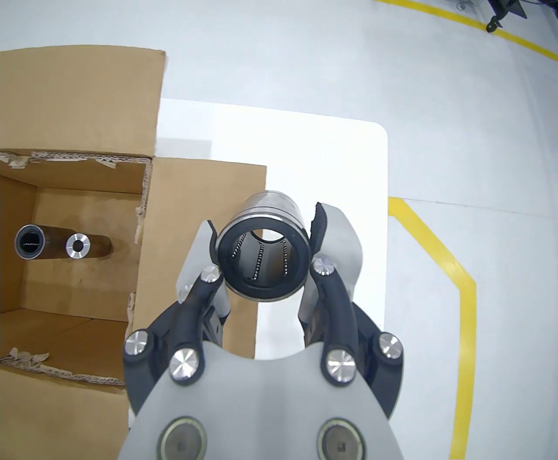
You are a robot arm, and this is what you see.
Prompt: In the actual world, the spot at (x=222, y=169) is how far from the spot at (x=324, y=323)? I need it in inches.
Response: approx. 7.1in

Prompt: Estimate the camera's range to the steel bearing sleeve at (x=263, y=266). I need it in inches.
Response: approx. 4.8in

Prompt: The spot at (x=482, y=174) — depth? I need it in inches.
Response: approx. 42.3in

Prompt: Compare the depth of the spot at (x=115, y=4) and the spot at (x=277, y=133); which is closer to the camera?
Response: the spot at (x=277, y=133)

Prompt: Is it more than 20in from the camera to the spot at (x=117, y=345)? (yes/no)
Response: no

